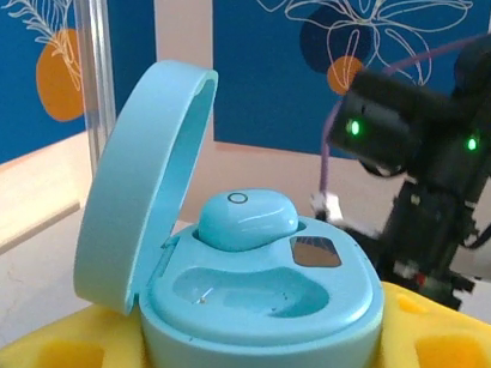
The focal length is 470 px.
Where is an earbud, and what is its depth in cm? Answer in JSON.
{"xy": [247, 219], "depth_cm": 9.2}
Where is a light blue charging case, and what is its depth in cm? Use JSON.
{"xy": [262, 361], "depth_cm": 6.5}
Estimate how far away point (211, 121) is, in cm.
83.5
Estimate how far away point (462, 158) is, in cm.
33.8
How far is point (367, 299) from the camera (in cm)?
7.5
